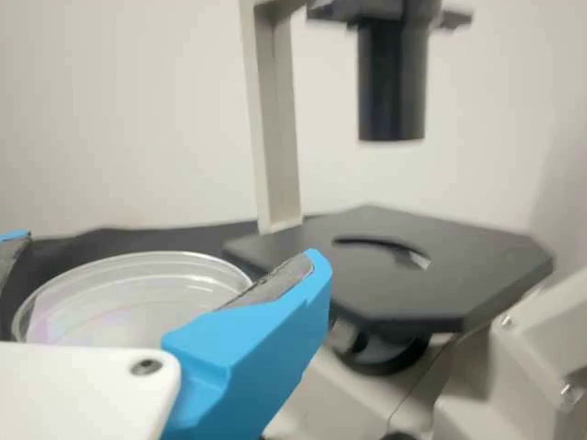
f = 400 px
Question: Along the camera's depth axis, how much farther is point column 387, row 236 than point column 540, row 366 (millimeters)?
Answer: 145 mm

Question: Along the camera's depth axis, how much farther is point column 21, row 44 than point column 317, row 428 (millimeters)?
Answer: 527 mm

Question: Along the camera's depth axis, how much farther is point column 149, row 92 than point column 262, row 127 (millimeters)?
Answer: 519 mm

